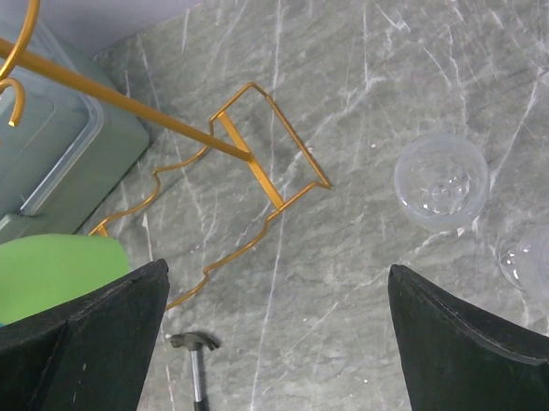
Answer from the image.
From the jaws, how far left or right is the hammer?
12.3 cm to the left
What's the camera depth reading for the hammer?
52.4 cm
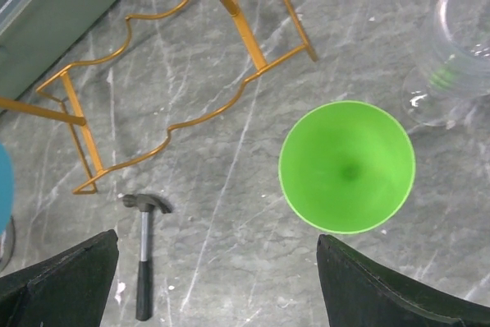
From the jaws, how far left or right is the small hammer?
10.0 cm to the left
What's the camera depth reading for the small hammer?
45.6 cm
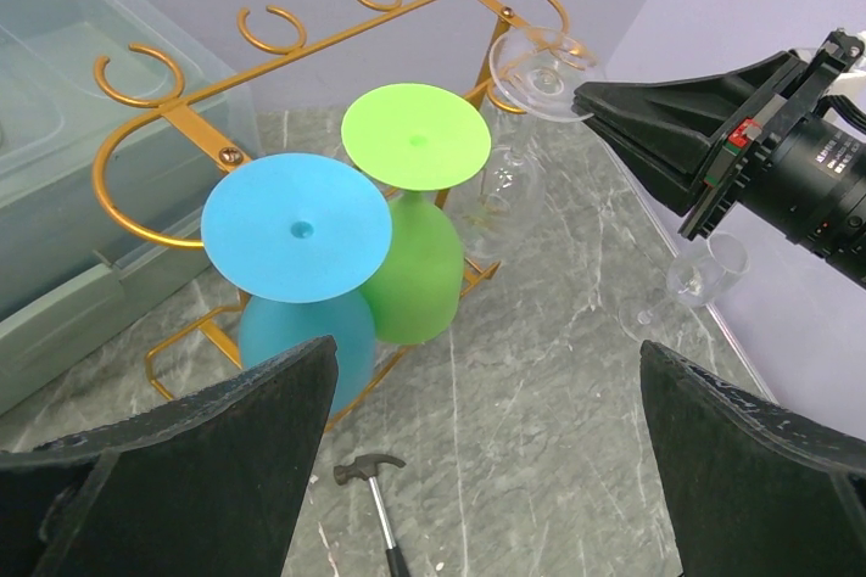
From the jaws, how far left or right is the gold rack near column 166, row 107?
15.0 cm to the left
What's the camera depth reading for the hammer?
49.2 cm
